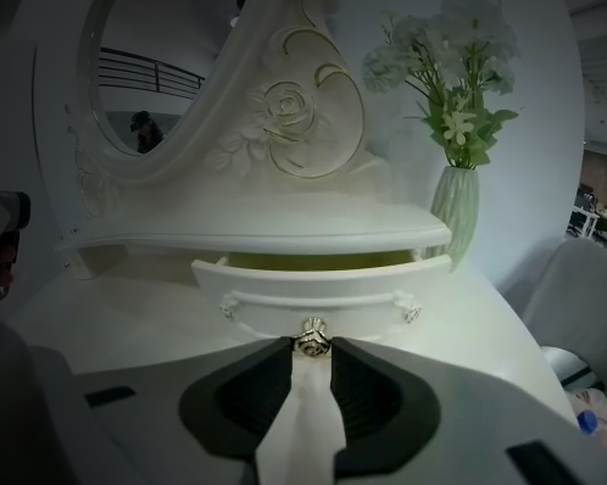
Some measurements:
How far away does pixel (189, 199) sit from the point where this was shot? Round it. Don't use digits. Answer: ten inches
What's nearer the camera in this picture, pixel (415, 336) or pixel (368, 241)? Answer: pixel (368, 241)
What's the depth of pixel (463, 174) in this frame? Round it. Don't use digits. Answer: five inches
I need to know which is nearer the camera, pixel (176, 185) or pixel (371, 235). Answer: pixel (371, 235)
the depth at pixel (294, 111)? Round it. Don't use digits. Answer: seven inches
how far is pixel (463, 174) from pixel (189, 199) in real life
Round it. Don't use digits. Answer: fourteen inches
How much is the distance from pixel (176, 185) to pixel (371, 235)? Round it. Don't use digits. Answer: eleven inches
